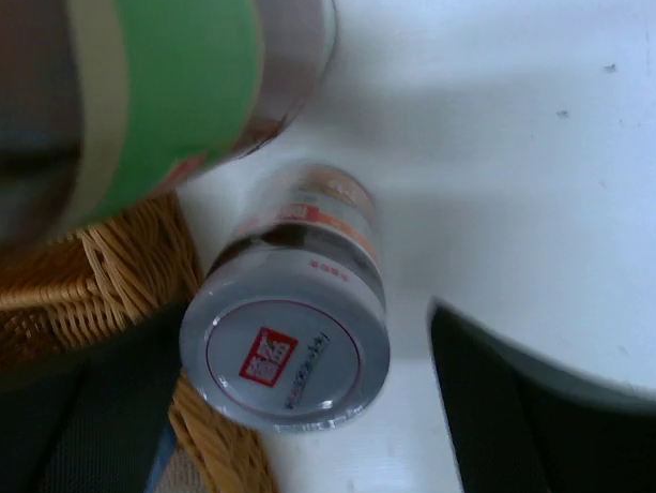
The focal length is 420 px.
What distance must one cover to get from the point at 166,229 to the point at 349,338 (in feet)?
0.335

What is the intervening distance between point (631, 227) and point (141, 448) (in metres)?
0.218

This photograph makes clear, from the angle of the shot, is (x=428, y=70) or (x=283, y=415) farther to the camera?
(x=428, y=70)

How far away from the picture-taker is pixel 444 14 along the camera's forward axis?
0.517ft

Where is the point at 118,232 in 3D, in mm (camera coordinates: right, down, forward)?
(-71, -5, 142)

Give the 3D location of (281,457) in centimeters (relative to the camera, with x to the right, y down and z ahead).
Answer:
(-3.2, 14.5, 28.4)

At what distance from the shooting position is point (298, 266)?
0.109 metres

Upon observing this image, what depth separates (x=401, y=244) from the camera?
0.203m

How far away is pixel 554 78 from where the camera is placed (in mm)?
166

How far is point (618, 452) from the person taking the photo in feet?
0.177

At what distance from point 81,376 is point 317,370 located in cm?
5.9

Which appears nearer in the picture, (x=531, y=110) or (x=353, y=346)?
(x=353, y=346)

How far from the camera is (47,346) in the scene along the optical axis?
0.226 m

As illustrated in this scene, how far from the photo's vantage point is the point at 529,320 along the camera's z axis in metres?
0.221

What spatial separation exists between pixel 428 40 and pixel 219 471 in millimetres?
208

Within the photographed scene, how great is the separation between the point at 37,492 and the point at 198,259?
0.141 metres

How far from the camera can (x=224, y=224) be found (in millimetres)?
202

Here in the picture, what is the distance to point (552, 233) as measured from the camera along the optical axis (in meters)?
0.197

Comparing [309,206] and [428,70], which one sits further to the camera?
[428,70]

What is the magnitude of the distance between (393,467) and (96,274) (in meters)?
0.235

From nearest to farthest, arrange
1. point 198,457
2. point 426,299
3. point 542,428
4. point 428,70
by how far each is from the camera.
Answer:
1. point 542,428
2. point 428,70
3. point 198,457
4. point 426,299

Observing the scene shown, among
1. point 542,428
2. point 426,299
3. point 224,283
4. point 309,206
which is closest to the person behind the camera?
point 542,428

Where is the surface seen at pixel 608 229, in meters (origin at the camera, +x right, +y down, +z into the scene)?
(0.130, -0.008, 0.194)
